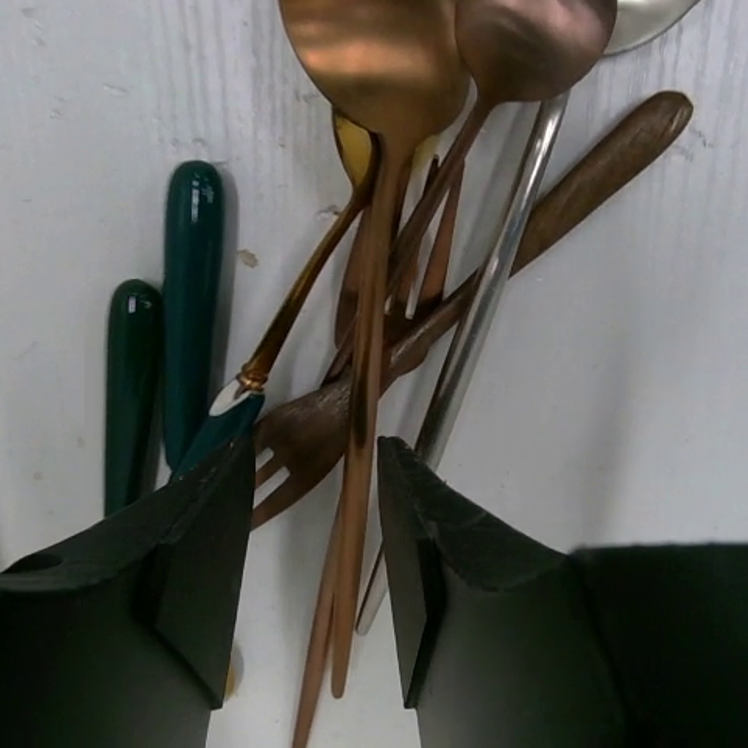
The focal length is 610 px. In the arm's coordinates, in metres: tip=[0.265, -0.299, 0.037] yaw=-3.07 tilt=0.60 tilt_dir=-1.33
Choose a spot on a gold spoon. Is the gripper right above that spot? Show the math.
Gold spoon: at (381, 58)
Where the gripper would land: (316, 433)
Gap right in the image: about 0.016 m
Gap up in the image: about 0.084 m
Image right, in the arm's axes = (cos(yaw), sin(yaw)) = (cos(-3.07), sin(-3.07)) = (-0.997, -0.072)
Image up, in the arm's axes = (-sin(yaw), cos(yaw)) = (0.072, -0.997)
Move = gap right * image right + gap up * image up = 0.016 * (-0.997, -0.072) + 0.084 * (0.072, -0.997) = (-0.010, -0.085) m
New position = tip + move = (0.265, -0.299) + (-0.010, -0.085) = (0.255, -0.384) m
Distance to move = sqrt((-0.010)^2 + (-0.085)^2) = 0.086 m
Lined up (within 0.02 m)? 0.086 >= 0.02, so no
